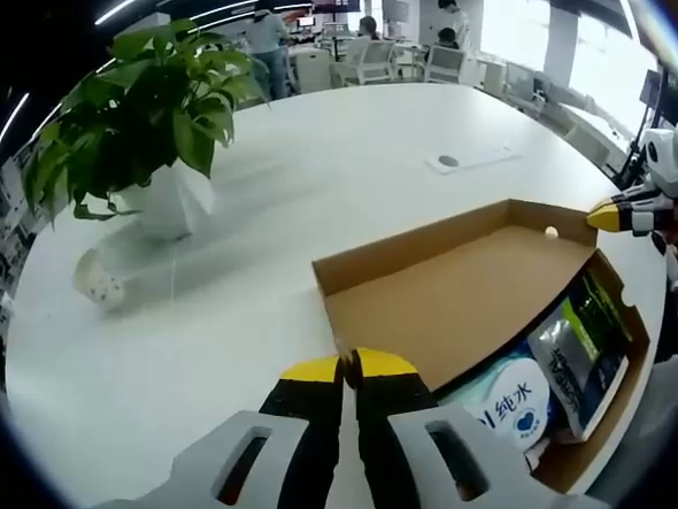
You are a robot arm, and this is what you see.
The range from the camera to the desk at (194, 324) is 24.1 cm.
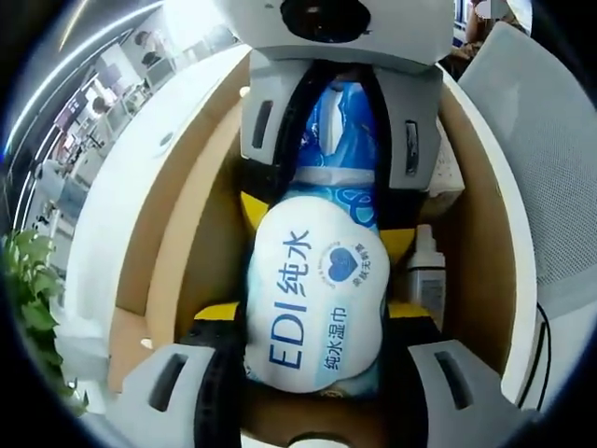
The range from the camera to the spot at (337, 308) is 8.6 cm.
